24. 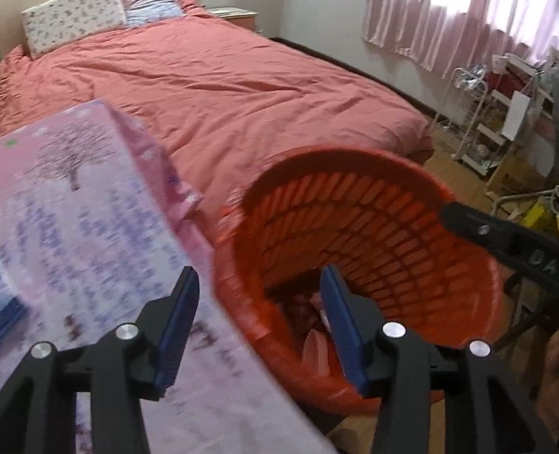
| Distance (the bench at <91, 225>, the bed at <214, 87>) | 34in |
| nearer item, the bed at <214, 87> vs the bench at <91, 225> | the bench |
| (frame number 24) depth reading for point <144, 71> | 39in |
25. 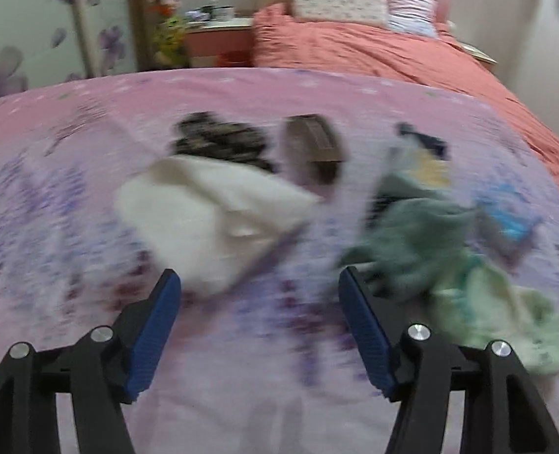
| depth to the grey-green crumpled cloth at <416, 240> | 7in |
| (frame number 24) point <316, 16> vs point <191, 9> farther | point <316, 16> |
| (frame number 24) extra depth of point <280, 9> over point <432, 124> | 23in |
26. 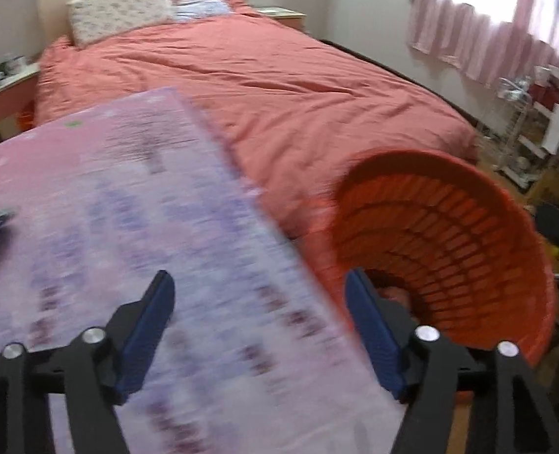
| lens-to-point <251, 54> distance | 46in |
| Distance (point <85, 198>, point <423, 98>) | 45in |
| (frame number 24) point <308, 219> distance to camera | 15in |
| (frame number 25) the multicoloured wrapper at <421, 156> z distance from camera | 8in |
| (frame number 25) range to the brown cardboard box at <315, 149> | 9in |
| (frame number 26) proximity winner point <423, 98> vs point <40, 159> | point <40, 159> |
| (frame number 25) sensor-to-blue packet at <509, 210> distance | 8in |
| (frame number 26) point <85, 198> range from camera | 9in |
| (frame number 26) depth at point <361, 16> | 89in |
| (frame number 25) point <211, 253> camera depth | 6in |
